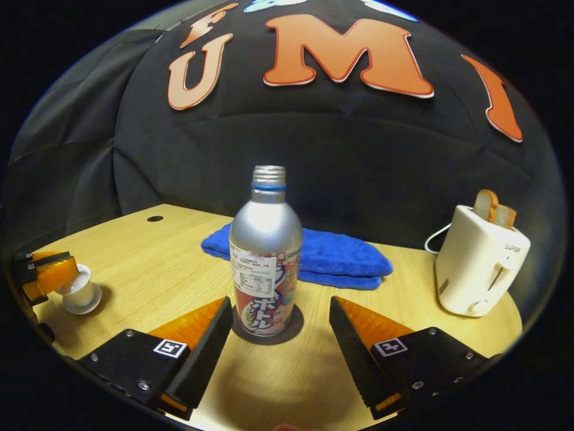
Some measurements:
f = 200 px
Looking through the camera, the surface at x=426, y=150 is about 12.3 in away.
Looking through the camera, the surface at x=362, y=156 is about 14.6 in away.
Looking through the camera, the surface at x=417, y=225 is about 15.5 in away.
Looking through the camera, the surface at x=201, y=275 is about 11.6 in away.
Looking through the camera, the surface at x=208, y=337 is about 3.3 in away.
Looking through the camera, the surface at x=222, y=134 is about 17.2 in away.
